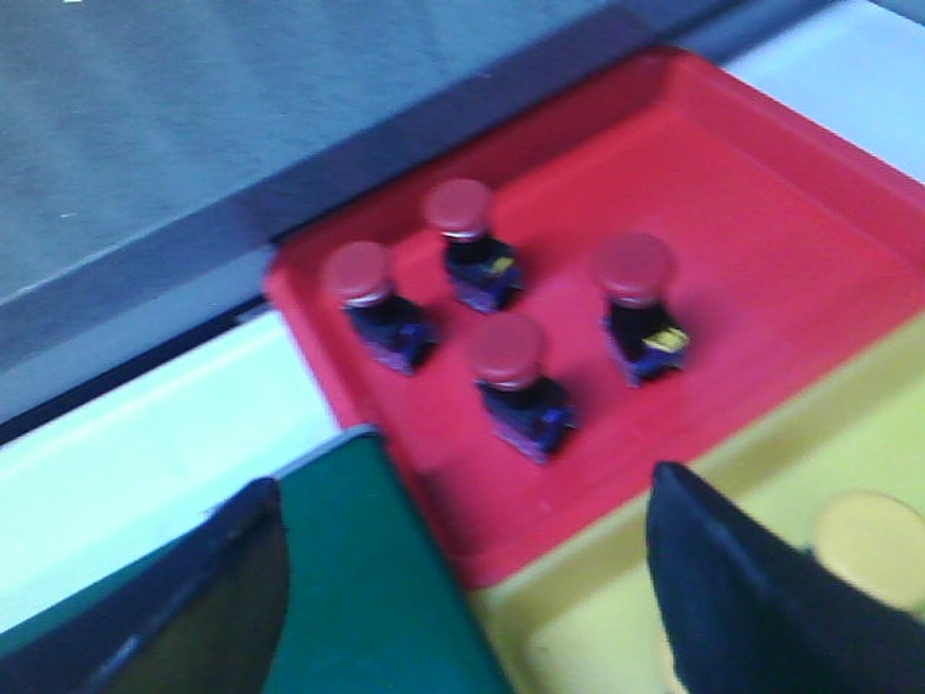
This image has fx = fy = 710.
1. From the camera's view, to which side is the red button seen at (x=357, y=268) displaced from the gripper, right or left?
Left
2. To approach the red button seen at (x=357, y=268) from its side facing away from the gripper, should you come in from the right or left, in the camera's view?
Left
